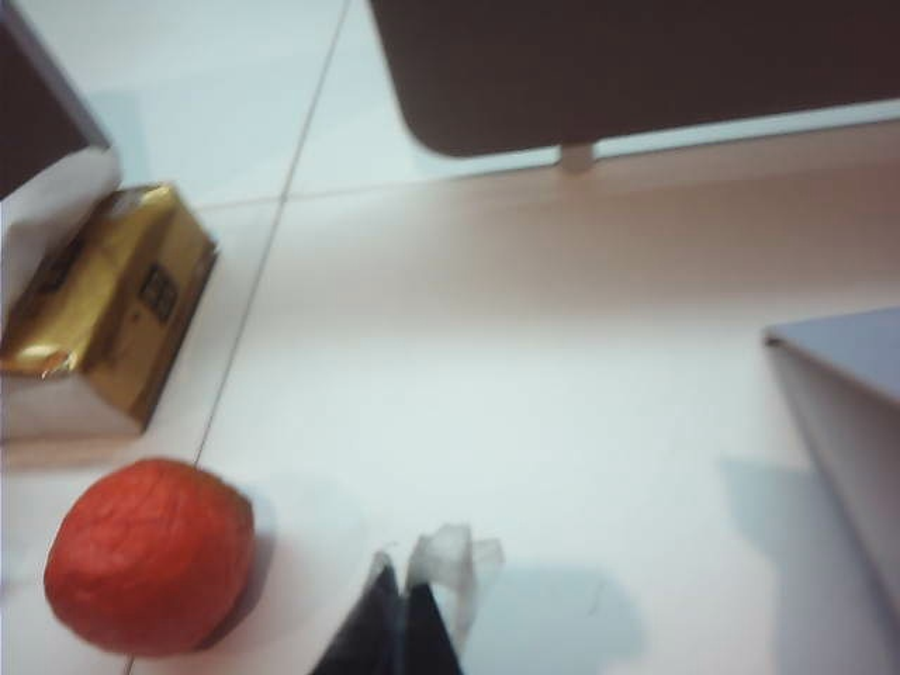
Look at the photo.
the red-orange ball grasp width (inches) = 2.8
camera-nearest of the gold box and the red-orange ball = red-orange ball
